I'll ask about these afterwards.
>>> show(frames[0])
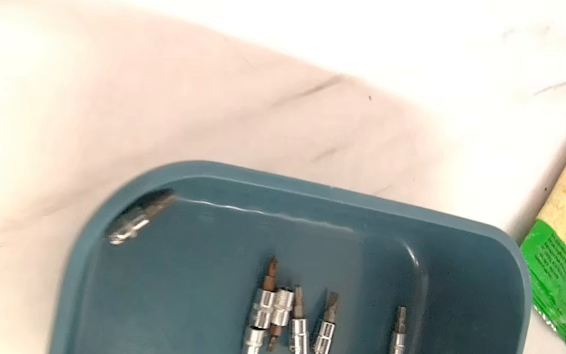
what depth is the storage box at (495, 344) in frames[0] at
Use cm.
It's roughly 26 cm from the lens.

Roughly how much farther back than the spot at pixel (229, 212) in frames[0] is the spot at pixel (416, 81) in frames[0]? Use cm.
6 cm more distance.

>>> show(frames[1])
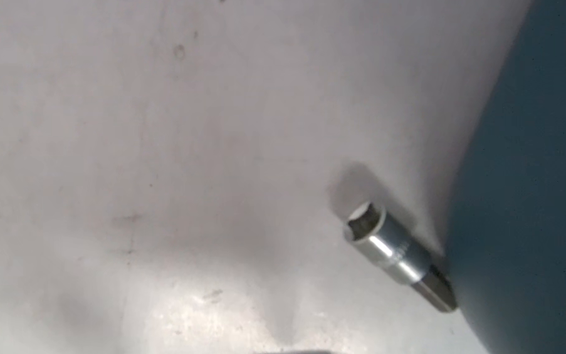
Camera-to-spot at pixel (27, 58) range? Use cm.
Estimated at 7 cm.

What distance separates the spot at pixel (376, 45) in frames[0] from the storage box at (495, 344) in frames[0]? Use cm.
It's about 17 cm.

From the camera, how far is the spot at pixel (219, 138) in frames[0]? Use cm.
22 cm, roughly.

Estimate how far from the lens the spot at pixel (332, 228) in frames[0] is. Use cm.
Looks like 26 cm.

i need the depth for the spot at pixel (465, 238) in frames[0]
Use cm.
Close to 25 cm.

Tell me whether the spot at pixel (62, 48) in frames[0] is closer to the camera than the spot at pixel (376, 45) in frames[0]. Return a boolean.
True

